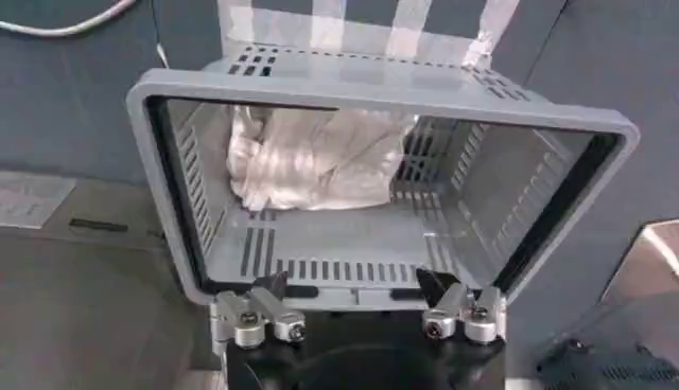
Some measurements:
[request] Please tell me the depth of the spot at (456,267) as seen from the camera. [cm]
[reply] ~57.0 centimeters.
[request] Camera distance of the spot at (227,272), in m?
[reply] ~0.496 meters.
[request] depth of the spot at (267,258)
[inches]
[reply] ~20.7 inches.
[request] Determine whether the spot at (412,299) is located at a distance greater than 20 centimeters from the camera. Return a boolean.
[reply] True
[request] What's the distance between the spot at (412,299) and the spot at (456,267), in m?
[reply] ~0.105 meters.
